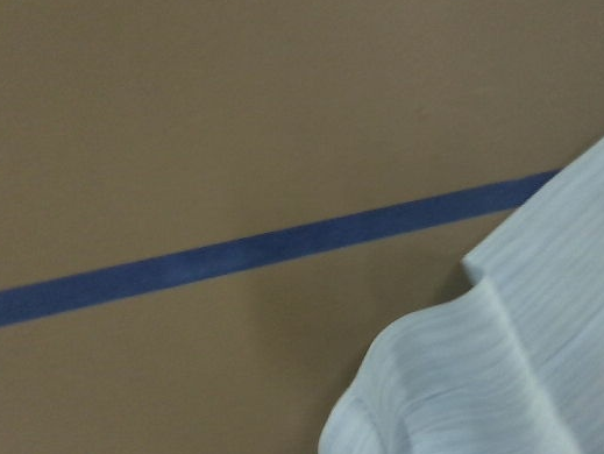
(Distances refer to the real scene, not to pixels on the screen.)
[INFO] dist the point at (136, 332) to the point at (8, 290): 3.7 cm
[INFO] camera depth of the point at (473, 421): 17.2 cm
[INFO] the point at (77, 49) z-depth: 16.2 cm
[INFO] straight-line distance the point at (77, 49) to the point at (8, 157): 3.7 cm
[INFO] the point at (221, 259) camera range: 16.6 cm
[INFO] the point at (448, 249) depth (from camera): 17.7 cm
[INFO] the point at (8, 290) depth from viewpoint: 15.6 cm
